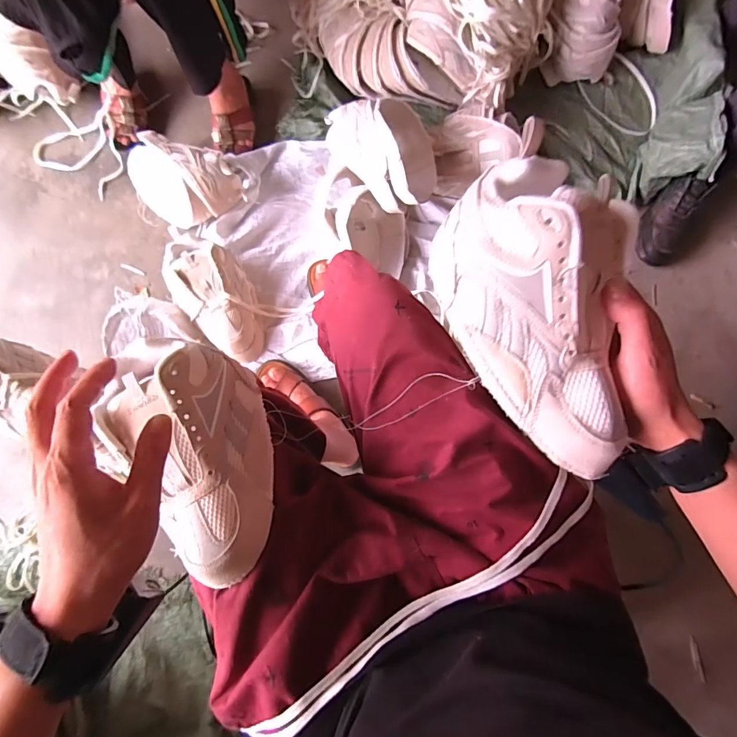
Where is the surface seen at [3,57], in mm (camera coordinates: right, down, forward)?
(-789, -672, 907)

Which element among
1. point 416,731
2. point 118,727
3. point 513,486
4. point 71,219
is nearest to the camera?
point 416,731

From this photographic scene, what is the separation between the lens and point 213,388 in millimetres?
388

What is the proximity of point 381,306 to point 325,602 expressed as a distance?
281 millimetres

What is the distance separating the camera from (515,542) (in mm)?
382

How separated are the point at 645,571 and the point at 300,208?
87.0 cm

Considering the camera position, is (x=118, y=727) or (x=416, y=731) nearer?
(x=416, y=731)

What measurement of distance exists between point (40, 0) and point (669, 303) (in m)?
1.214

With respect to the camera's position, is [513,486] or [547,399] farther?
[513,486]

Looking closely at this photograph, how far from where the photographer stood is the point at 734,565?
314mm

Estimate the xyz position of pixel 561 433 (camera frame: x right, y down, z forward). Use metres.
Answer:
(0.137, 0.046, 0.297)

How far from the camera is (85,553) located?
25.0cm

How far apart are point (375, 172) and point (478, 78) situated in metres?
0.304

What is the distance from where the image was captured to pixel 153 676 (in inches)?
29.80

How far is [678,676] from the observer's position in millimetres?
803

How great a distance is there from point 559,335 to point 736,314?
92.6cm

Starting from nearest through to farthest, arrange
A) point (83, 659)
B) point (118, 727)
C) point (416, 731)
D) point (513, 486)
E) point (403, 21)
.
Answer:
point (83, 659) < point (416, 731) < point (513, 486) < point (118, 727) < point (403, 21)

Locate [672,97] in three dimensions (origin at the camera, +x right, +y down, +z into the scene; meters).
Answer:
(0.700, -0.623, 0.962)

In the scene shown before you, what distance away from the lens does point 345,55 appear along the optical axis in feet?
2.807

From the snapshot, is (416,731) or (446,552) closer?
(416,731)

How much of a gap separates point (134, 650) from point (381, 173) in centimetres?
96.1

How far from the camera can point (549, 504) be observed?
1.290 ft

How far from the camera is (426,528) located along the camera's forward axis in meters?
0.394
